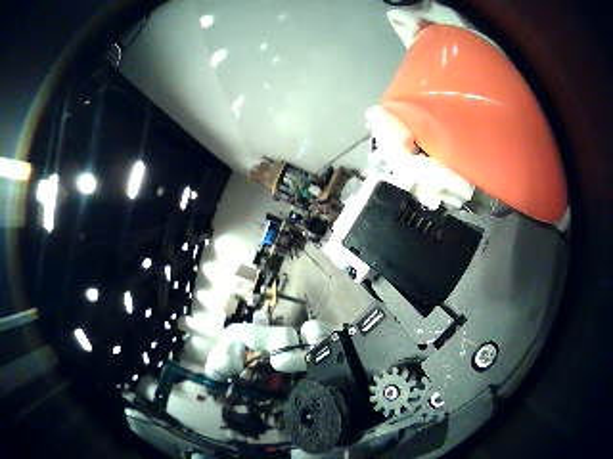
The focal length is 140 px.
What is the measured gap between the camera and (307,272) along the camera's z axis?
328.0cm

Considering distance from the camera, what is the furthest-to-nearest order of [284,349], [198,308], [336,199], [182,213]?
[198,308] > [182,213] > [336,199] > [284,349]

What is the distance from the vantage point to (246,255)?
5.914 metres

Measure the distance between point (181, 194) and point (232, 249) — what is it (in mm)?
3174

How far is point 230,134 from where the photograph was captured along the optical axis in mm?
2131

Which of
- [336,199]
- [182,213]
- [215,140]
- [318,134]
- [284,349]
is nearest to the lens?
[284,349]

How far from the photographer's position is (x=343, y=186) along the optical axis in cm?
150.1

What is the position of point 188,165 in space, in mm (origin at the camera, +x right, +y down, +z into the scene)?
(-3366, -1774, 3307)

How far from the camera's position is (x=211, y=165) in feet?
14.501

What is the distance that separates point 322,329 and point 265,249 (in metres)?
5.978

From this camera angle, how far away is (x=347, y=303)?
5.423 feet

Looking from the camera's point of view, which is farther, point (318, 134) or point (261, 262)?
point (261, 262)

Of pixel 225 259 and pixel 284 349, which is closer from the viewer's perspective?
pixel 284 349

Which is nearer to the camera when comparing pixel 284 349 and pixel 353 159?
pixel 284 349

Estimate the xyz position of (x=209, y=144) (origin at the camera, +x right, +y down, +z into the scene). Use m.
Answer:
(-2.561, -2.220, 3.154)

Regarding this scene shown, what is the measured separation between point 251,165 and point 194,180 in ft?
6.837

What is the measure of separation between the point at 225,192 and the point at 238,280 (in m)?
3.939

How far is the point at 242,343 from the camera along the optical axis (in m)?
0.361

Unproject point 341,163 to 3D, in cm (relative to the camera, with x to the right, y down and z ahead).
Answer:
(42.3, -71.3, 154.4)

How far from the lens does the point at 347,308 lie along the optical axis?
5.256 feet

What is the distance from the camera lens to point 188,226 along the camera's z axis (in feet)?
13.288

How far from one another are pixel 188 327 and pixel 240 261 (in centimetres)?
446.9

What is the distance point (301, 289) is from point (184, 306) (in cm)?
635.9
